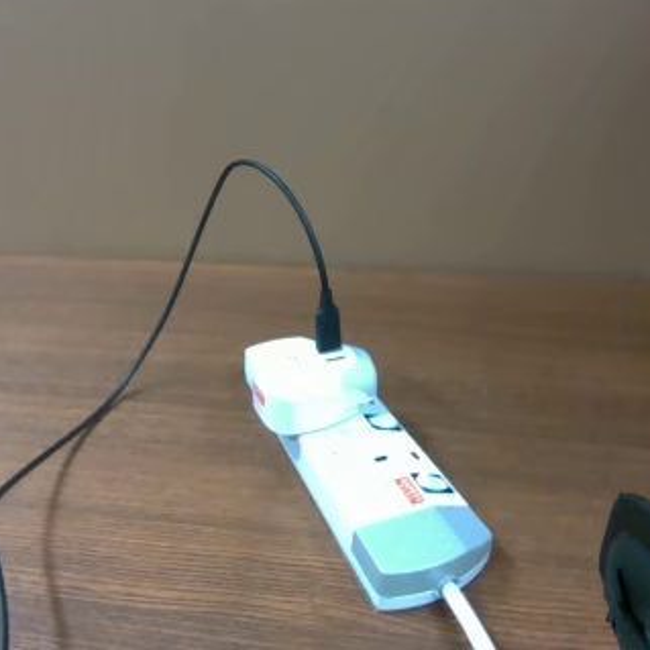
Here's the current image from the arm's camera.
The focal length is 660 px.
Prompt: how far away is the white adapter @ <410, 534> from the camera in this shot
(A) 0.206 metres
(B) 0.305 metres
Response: B

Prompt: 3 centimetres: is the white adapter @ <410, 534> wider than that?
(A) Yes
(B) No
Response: A

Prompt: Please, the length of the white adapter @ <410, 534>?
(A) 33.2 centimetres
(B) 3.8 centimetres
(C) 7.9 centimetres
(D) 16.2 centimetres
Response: D

